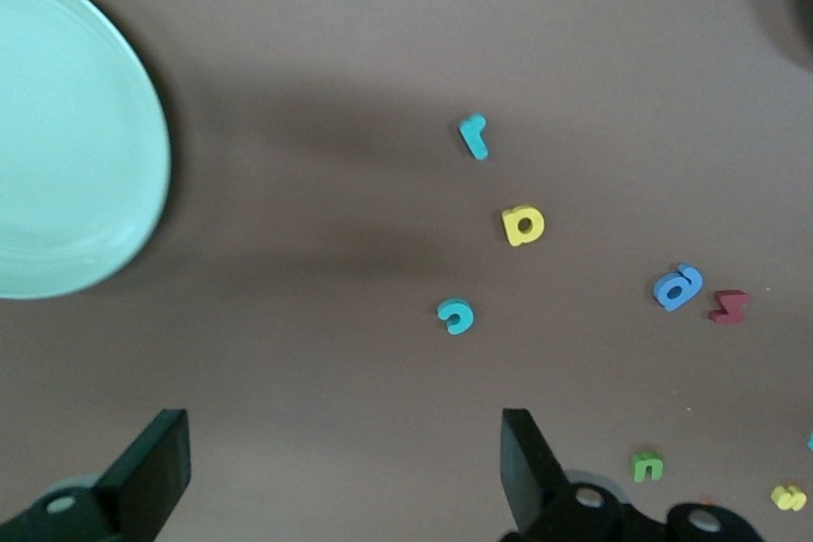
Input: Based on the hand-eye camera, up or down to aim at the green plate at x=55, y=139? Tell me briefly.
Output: Should be up.
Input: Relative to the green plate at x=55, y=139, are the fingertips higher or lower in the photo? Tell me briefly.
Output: In the photo, the fingertips appear lower than the green plate at x=55, y=139.
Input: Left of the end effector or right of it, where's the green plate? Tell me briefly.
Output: Hmm, left.
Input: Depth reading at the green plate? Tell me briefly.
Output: 307 millimeters or so.
